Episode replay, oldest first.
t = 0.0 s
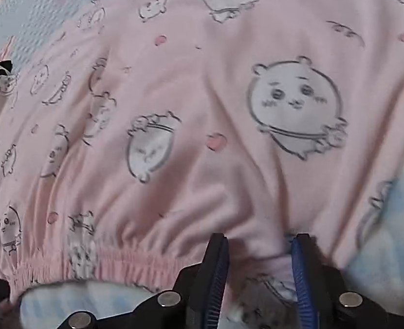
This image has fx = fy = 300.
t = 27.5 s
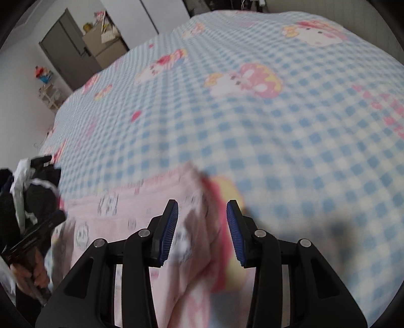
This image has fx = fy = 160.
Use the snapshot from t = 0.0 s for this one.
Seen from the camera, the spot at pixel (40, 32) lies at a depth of 18.6 inches.
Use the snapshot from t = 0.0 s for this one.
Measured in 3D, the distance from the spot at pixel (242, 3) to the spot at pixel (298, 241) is 5.2 inches.
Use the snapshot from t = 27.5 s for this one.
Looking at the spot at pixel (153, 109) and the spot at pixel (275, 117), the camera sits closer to the spot at pixel (275, 117).
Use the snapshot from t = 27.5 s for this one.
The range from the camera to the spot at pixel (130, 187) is 7.7 inches.
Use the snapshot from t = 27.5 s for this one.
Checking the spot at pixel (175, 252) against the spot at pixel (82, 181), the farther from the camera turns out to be the spot at pixel (82, 181).
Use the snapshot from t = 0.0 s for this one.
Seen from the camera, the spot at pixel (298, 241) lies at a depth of 3.9 inches.
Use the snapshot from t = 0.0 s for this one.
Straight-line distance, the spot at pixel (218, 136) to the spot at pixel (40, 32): 20.6 inches.
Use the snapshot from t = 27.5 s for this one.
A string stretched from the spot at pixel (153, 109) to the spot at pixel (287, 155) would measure 10.5 inches.
